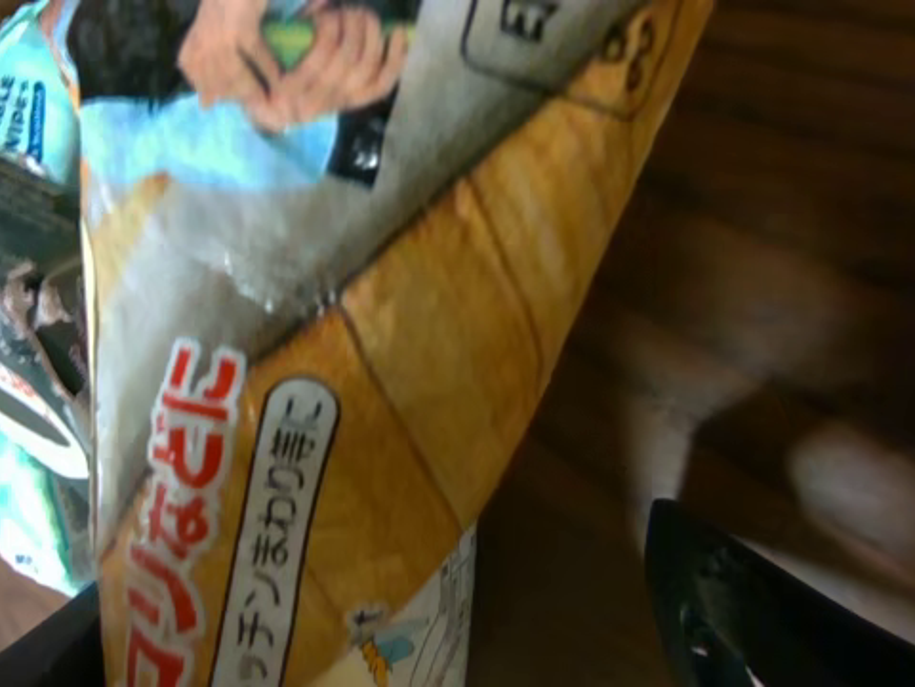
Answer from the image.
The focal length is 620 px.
Reading the picture as a north-up map, is the teal packet seen at column 29, row 132 further north than the green packet seen at column 37, row 499? Return JSON. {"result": "yes"}
Is the horizontal gap from the teal packet seen at column 29, row 132 to the left edge bigger than half the image width? Return JSON. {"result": "no"}
If you push the green packet seen at column 37, row 499 sideways from its right side, as seen from the camera, does it move away from the gripper or toward the gripper? Return JSON. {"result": "away from the gripper"}
